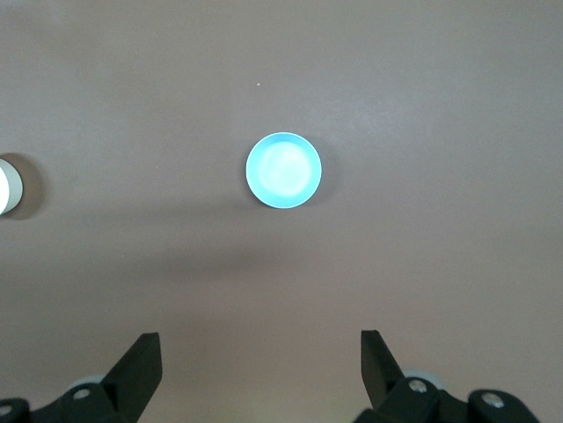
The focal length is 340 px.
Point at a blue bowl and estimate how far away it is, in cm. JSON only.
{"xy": [283, 170], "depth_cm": 57.6}
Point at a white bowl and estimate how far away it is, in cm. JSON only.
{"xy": [7, 186], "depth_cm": 55.4}
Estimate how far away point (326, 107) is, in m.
0.56
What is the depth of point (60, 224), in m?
0.62
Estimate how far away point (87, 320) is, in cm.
64.9
